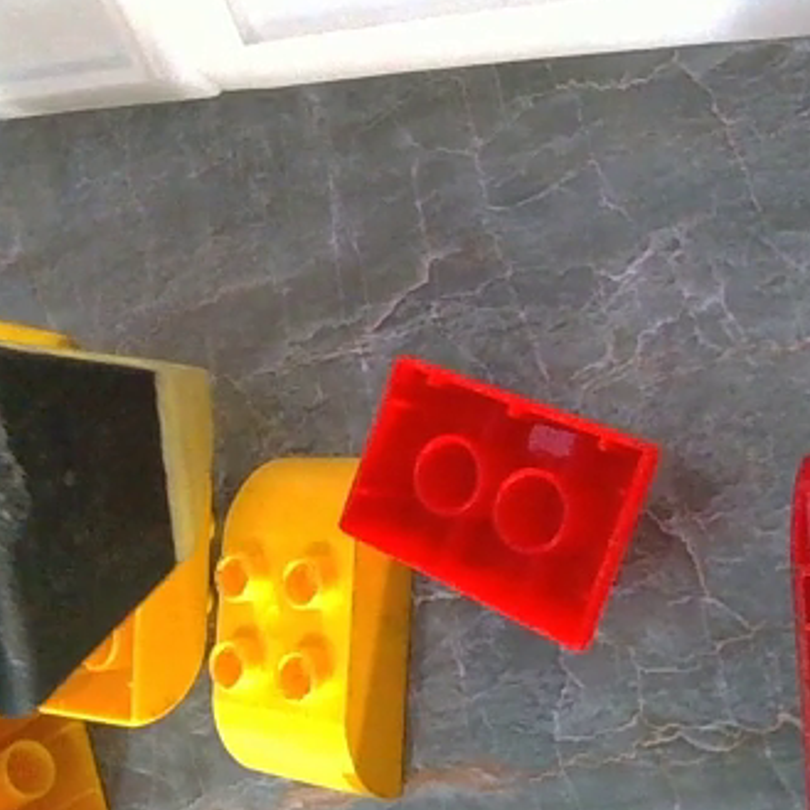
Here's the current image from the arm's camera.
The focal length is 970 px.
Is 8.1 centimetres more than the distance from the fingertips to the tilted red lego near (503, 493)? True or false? True
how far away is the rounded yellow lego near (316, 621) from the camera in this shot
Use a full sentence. The range from the camera to the rounded yellow lego near (316, 621) is 17.0 centimetres.
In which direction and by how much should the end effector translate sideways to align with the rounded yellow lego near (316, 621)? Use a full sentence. To be in line with the rounded yellow lego near (316, 621), the fingertips should slide 1.7 centimetres to the left.
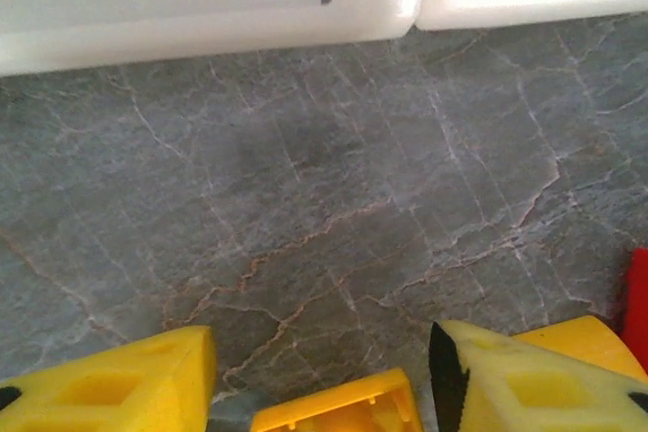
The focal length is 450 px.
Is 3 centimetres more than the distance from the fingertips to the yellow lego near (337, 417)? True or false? True
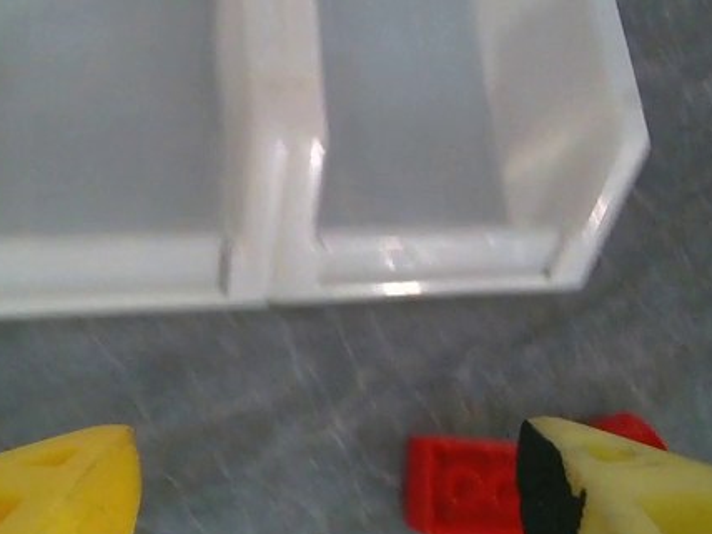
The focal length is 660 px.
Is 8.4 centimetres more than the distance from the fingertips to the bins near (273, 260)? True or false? False
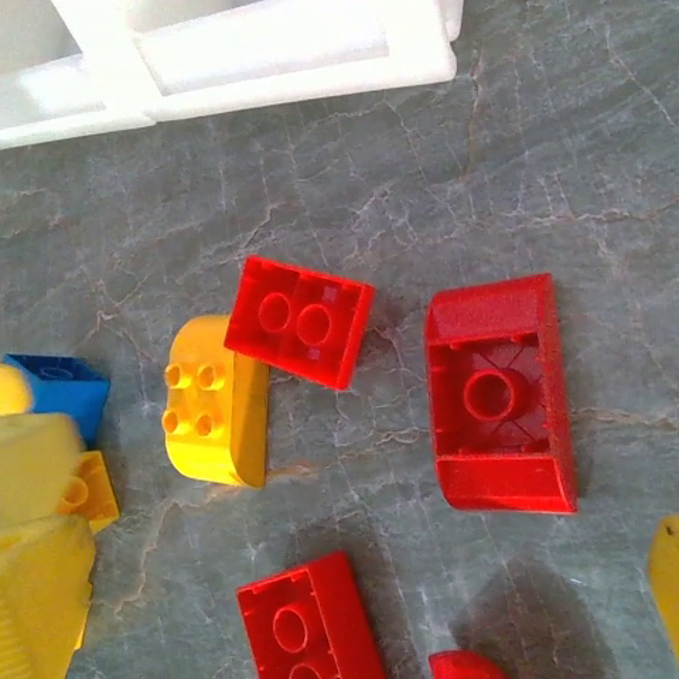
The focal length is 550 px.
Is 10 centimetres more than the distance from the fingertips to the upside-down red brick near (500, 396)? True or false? True
